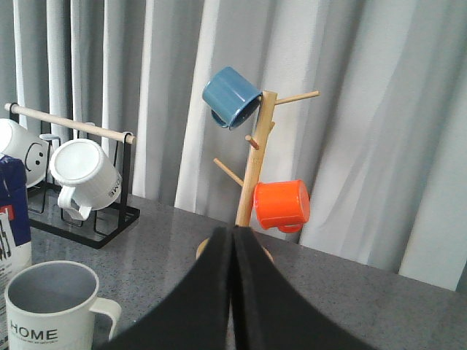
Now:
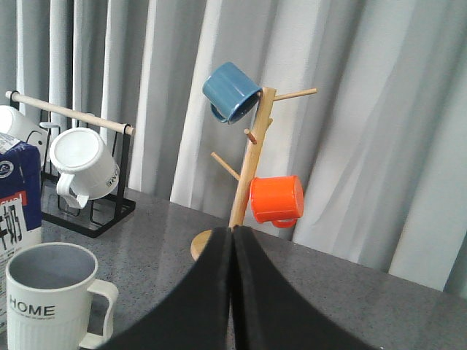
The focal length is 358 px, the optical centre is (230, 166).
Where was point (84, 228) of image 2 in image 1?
[88, 239]
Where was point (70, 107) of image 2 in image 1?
[70, 116]
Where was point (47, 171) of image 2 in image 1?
[50, 181]
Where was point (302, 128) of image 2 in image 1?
[305, 130]
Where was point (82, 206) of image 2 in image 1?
[84, 218]
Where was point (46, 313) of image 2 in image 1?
[48, 337]
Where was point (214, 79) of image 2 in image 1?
[214, 85]
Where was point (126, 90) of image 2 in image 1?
[126, 96]
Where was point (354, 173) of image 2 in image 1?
[361, 174]
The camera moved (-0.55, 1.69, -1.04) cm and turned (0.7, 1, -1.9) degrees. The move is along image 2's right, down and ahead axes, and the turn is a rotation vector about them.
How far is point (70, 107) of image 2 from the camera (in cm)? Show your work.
Match in image 1: (70, 116)
Lens distortion: small
Without the rotation = (70, 116) rotated by (-0.7, -1, 1.9) degrees = (64, 115)
Disparity in y = 115 - 107 = 8 px, too small to triangulate
Estimated depth ~ 80.9 cm
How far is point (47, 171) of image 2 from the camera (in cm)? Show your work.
Match in image 1: (50, 181)
Lens distortion: small
Without the rotation = (50, 181) rotated by (-0.7, -1, 1.9) degrees = (42, 179)
Disparity in y = 179 - 171 = 8 px, too small to triangulate
Estimated depth ~ 73.5 cm
